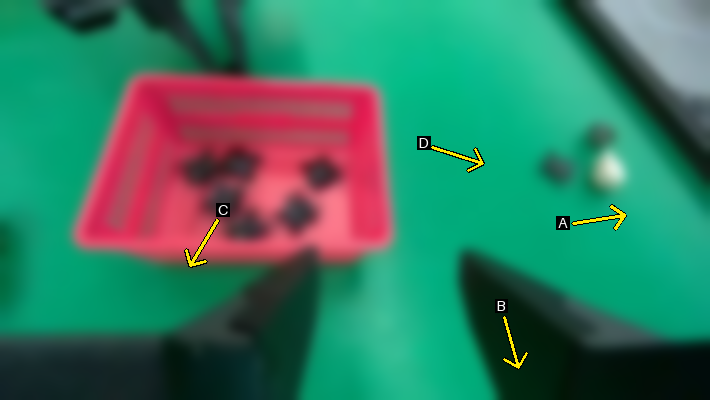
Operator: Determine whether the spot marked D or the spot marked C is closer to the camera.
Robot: spot marked C
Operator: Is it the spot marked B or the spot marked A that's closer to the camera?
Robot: spot marked B
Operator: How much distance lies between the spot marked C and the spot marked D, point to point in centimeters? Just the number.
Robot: 22.8
